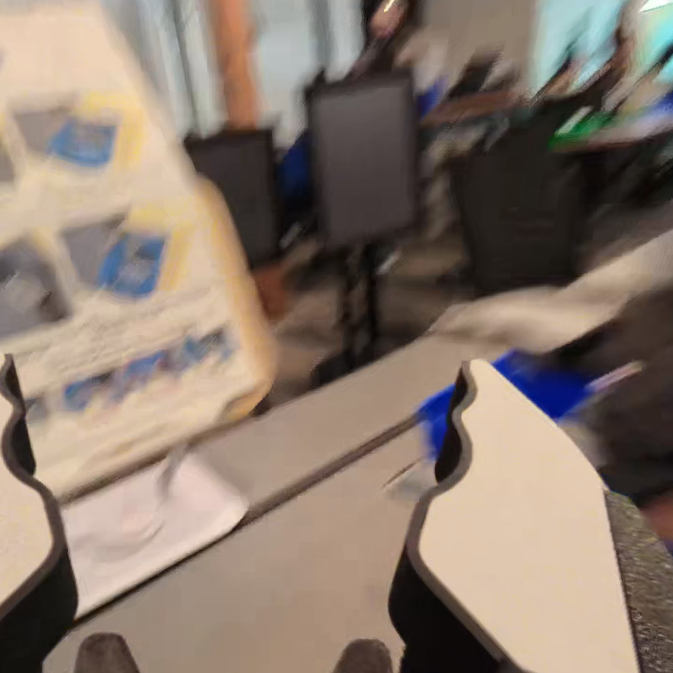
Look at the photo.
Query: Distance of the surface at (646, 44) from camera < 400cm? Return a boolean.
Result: False
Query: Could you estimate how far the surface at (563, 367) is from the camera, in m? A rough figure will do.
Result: 0.29
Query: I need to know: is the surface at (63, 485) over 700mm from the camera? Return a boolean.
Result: False
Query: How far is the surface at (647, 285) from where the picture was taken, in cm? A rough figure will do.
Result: 25
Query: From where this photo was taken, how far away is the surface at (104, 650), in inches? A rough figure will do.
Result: 2
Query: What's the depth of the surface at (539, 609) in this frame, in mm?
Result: 69
